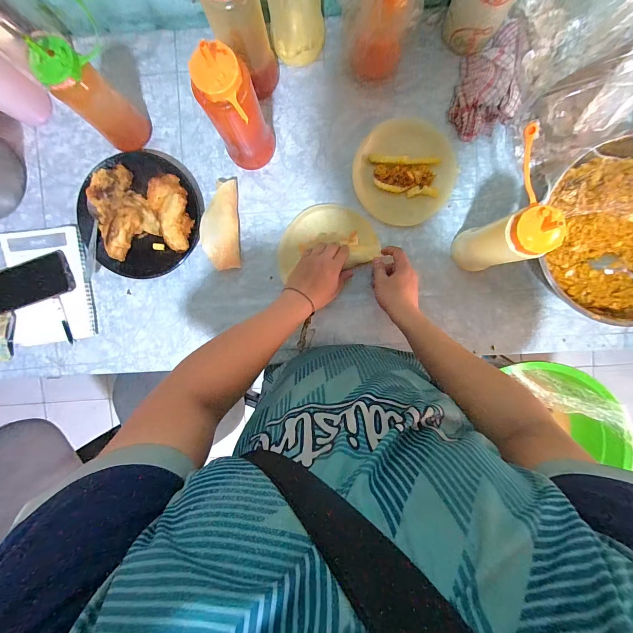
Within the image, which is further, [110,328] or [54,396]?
[54,396]

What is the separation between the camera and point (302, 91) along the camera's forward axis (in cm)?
57.0

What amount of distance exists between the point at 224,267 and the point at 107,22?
18.89 inches

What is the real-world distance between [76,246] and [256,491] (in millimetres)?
620

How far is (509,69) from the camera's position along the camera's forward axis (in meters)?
0.519

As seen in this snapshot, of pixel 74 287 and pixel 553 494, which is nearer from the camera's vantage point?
pixel 553 494

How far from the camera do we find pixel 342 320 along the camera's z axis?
23.33 inches

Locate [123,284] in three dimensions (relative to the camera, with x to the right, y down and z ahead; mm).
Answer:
(-369, -61, 595)

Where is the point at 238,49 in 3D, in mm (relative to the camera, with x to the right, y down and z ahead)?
(-117, -398, 465)

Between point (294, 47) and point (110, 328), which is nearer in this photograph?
point (294, 47)

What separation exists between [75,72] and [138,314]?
371mm

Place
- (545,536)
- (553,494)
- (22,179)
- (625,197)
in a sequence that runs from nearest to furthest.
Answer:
1. (545,536)
2. (553,494)
3. (625,197)
4. (22,179)

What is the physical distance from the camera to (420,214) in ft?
1.894

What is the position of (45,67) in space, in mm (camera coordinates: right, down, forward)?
(-346, -318, 398)

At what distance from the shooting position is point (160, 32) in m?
0.572

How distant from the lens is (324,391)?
33.9 centimetres

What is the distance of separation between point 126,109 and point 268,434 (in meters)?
0.567

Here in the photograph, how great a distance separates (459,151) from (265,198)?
14.33 inches

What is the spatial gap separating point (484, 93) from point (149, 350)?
76.2cm

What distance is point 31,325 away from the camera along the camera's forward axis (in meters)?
0.597

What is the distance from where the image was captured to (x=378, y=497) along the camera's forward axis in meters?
0.203

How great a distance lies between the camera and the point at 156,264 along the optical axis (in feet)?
1.924

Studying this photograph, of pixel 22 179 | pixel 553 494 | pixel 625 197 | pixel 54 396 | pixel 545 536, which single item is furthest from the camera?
pixel 54 396
